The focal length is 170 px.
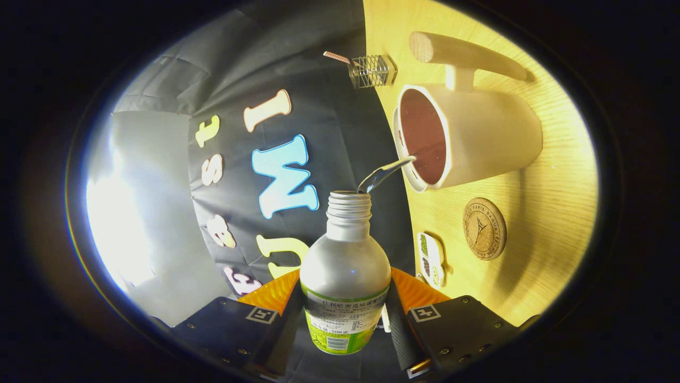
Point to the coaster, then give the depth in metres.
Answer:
[484,229], 0.159 metres

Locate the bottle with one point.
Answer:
(345, 271)

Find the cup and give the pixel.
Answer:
(478,138)

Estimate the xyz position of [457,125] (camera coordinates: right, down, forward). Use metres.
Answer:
(0.052, -0.038, 0.061)

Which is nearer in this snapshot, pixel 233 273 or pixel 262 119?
pixel 262 119

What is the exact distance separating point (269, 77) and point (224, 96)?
377mm

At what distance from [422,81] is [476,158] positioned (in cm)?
28.2

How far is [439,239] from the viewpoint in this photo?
0.329 meters

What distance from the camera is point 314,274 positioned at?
9.6 cm

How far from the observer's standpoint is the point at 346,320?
0.090 metres

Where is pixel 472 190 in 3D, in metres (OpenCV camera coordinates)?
(0.175, -0.012, 0.193)

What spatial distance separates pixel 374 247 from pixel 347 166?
0.574 m

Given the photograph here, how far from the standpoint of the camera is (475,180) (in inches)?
3.24

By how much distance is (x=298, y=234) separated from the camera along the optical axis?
2.421 feet

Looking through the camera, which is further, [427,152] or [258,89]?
[258,89]

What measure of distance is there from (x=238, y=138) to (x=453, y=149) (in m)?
0.974

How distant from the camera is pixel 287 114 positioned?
67.2 cm

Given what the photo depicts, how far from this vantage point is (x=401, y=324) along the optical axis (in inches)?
2.45

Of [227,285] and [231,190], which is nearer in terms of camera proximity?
[231,190]

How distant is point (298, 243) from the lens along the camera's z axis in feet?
2.443
